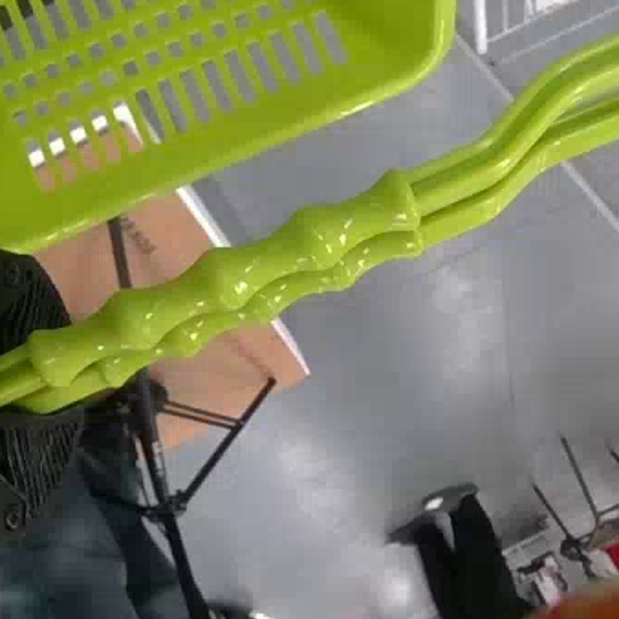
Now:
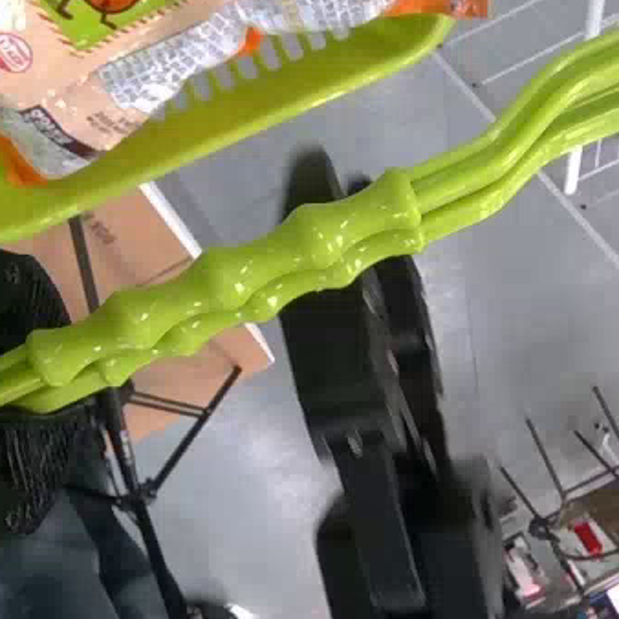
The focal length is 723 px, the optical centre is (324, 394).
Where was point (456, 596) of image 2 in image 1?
moved
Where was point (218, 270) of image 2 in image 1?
moved
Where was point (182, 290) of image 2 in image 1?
moved
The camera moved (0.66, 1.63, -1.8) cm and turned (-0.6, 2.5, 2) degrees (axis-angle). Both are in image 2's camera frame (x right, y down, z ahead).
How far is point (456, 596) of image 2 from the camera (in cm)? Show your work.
Match in image 1: it moved, so can't triangulate
Estimated depth ≈ 24.4 cm
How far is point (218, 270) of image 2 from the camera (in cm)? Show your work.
Match in image 1: it moved, so can't triangulate
Estimated depth ≈ 14.8 cm
